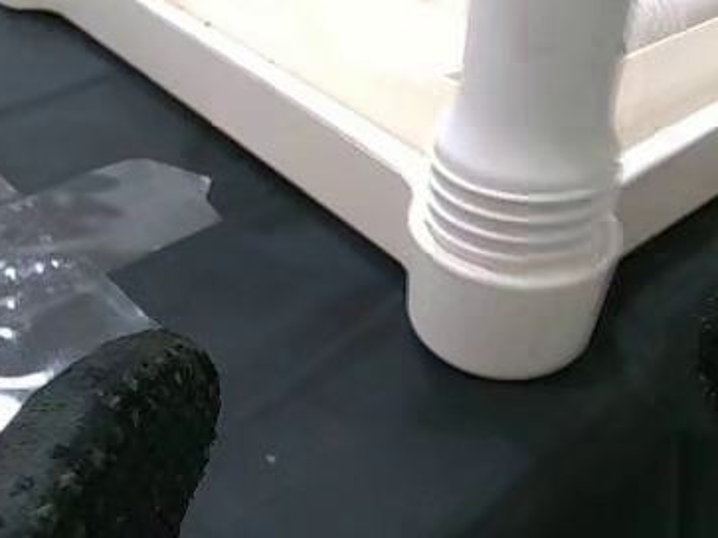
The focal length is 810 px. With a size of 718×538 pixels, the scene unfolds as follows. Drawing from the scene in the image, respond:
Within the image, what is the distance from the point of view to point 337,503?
17.8cm

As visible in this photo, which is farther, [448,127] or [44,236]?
[44,236]

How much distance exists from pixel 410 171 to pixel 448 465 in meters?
0.091

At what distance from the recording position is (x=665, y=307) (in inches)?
8.88

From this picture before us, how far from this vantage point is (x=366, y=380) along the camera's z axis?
20.8cm

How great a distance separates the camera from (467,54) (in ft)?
0.597

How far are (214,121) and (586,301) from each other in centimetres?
16.8

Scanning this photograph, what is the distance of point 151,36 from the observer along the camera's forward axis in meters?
0.330

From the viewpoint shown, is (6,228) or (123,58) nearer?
(6,228)

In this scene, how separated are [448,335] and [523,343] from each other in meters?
0.020

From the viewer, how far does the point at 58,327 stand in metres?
0.226

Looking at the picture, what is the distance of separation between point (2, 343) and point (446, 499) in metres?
0.125

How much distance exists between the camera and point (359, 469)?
185mm

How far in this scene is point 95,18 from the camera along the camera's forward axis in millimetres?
363

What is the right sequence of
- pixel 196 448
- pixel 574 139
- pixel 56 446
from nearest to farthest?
pixel 56 446
pixel 196 448
pixel 574 139

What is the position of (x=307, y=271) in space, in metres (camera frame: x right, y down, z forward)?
(-0.015, 0.001, 0.246)

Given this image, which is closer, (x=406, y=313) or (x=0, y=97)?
(x=406, y=313)

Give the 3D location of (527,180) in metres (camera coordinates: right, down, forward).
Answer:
(0.038, -0.020, 0.183)

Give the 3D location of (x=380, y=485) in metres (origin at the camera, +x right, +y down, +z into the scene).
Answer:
(0.005, 0.049, 0.182)

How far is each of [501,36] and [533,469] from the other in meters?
0.098

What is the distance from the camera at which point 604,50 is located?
0.168 m

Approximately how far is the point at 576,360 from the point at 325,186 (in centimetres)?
10.2

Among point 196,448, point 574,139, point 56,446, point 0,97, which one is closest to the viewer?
point 56,446
